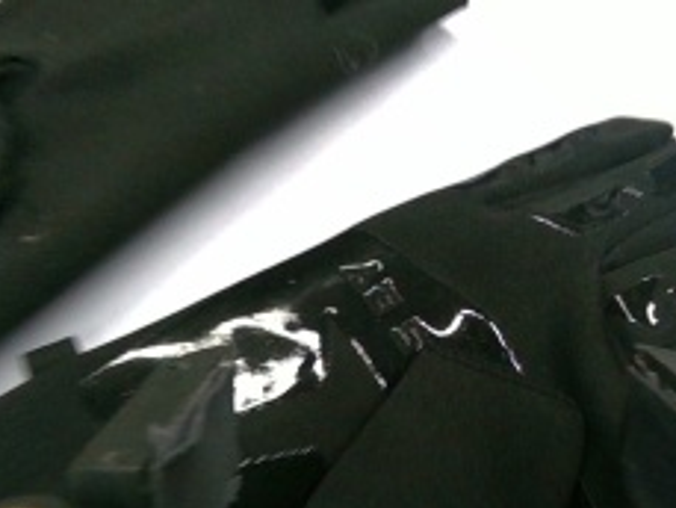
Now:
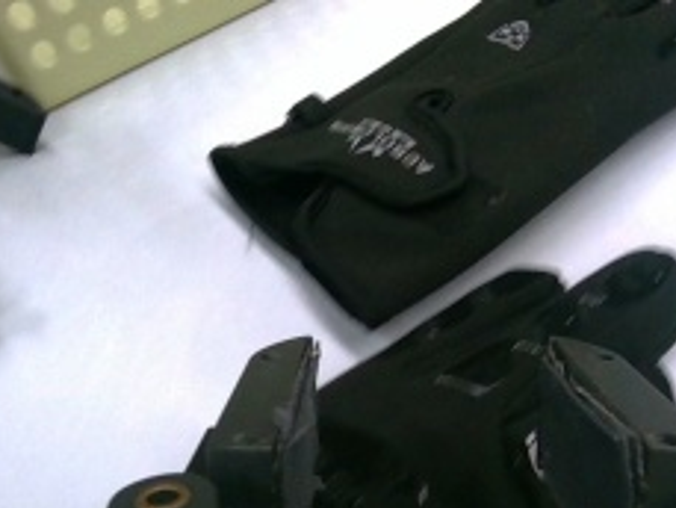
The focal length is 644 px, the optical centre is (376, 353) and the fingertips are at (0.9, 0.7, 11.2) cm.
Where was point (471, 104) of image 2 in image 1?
[59, 79]
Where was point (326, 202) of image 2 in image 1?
out of view
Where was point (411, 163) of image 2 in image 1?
out of view
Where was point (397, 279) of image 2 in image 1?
out of view
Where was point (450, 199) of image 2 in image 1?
out of view
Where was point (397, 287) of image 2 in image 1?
out of view
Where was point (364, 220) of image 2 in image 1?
out of view
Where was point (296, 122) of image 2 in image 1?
out of view
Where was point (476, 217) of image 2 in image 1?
[2, 263]
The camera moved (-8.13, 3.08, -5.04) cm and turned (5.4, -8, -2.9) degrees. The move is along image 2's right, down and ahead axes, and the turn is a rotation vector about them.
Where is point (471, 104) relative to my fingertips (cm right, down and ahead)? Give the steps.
In image 1: (59, 79)
Lens distortion: small
With the camera's turn undone = (59, 79) rotated by (-5.4, 8, 2.9) degrees = (184, 149)
Parallax in x = 184 - 471 = -287 px
Pixels from centre = 184 - 376 = -192 px
Depth = (focal length × move right - pixels from centre × move ahead) / parallax = (644 × (-8.13) - (-192) × (-5.04)) / (-287) = (-5235.72 - 967.68) / (-287) = -6203.4 / (-287) = 21.6 cm
Right of the camera = (x - centre x) × depth / focal length = (471 - 376) × 21.6 / 644 = 3.2 cm
Down from the camera = (y - centre y) × depth / focal length = (104 - 353) × 21.6 / 644 = -8.4 cm
Offset = (right, down, depth) - fingertips = (3.2, -8.4, 21.6) - (0.9, 0.7, 11.2) = (2.3, -9.1, 10.4) cm
Would closing now pinch that exact spot? no
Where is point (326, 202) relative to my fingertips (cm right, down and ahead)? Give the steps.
In image 1: out of view, so can't triangulate
Depth by eye ≈ 19.5 cm
Right of the camera = (x - centre x) × depth / focal length = (326 - 376) × 19.5 / 644 = -1.5 cm
Down from the camera = (y - centre y) × depth / focal length = (202 - 353) × 19.5 / 644 = -4.6 cm
Offset = (right, down, depth) - fingertips = (-1.5, -4.6, 19.5) - (0.9, 0.7, 11.2) = (-2.4, -5.3, 8.3) cm
Would closing now pinch that exact spot? no
